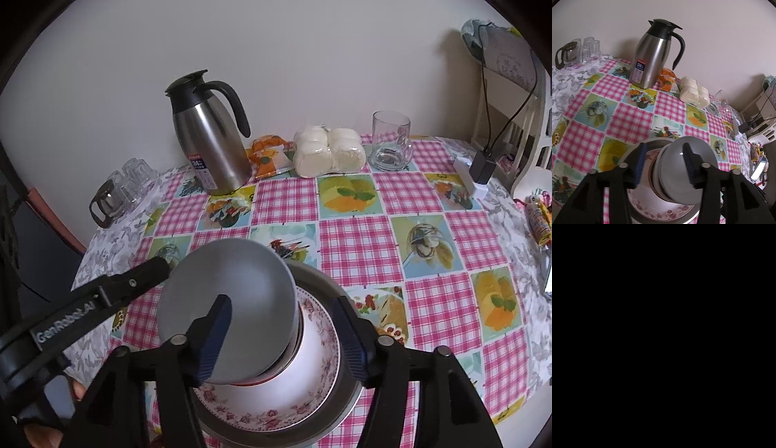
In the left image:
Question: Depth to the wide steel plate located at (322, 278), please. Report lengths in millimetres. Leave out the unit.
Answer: 231

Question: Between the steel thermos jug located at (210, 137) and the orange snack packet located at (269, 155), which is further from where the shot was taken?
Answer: orange snack packet

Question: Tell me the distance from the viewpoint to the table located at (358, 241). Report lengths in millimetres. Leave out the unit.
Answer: 319

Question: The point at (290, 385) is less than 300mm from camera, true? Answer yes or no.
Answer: Yes

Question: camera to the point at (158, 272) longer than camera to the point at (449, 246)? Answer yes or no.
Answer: No

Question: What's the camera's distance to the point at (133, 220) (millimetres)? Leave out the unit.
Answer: 510

